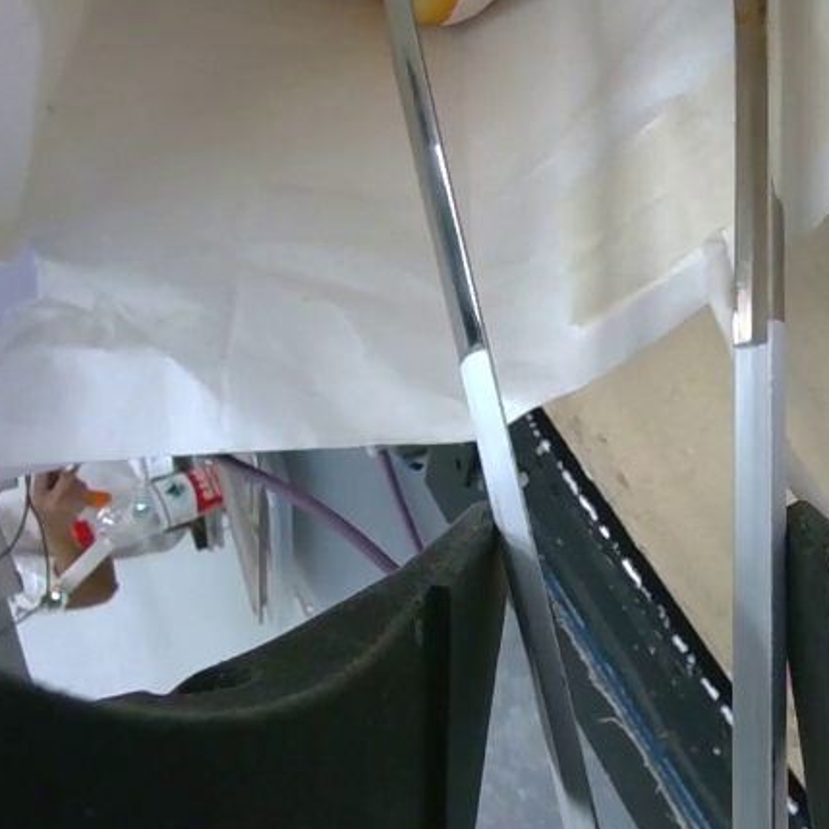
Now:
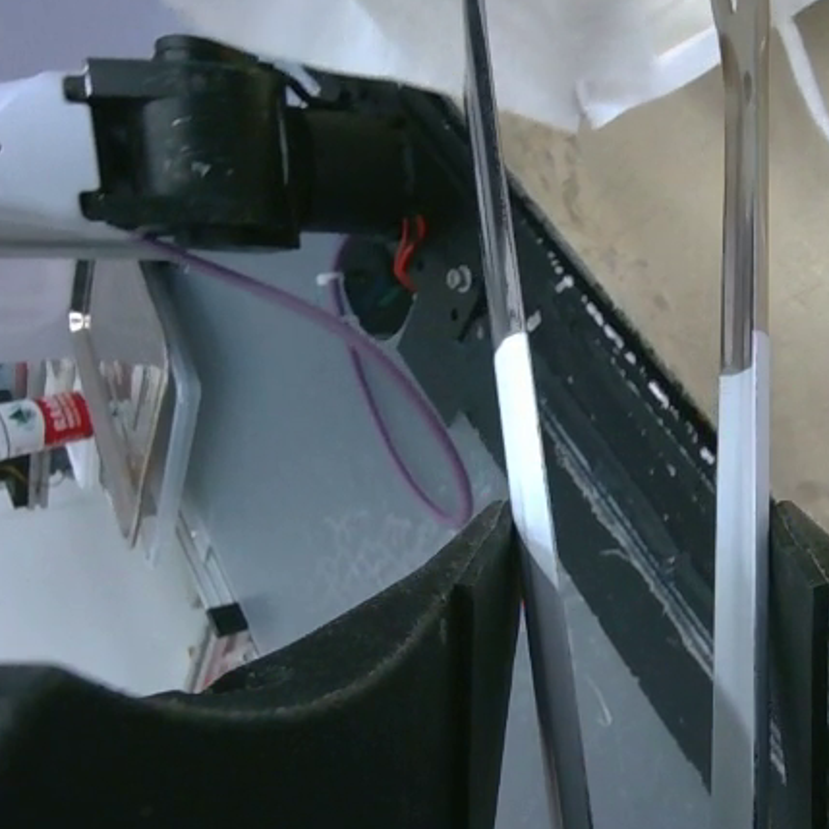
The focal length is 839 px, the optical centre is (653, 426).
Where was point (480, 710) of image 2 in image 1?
on the gripper
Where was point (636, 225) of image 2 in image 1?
[593, 400]
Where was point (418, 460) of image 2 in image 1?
hidden
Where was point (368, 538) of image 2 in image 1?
hidden
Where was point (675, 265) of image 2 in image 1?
[630, 447]
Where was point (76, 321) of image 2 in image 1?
hidden
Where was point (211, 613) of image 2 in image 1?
hidden
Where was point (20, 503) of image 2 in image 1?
[200, 547]
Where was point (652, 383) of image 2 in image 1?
[625, 561]
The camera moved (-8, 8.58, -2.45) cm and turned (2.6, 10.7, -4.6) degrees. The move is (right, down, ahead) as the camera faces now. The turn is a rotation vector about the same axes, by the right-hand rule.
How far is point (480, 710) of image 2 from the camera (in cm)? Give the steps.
Match in image 1: it moves with the camera, so can't triangulate
Estimated depth ≈ 10.2 cm
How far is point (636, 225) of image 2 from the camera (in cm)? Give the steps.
Match in image 1: (593, 400)
Lens distortion: small
Corrected for the turn = (593, 400) rotated by (-2.6, -10.7, 4.6) degrees = (433, 427)
Disparity in x = 433 - 636 = -203 px
Pixels from centre = 433 - 653 = -220 px
Depth = (focal length * move right - pixels from centre * move ahead) / disparity = (839 * (-8) - (-220) * (-2.45)) / (-203) = (-6712 - 539) / (-203) = -7251 / (-203) = 35.7 cm
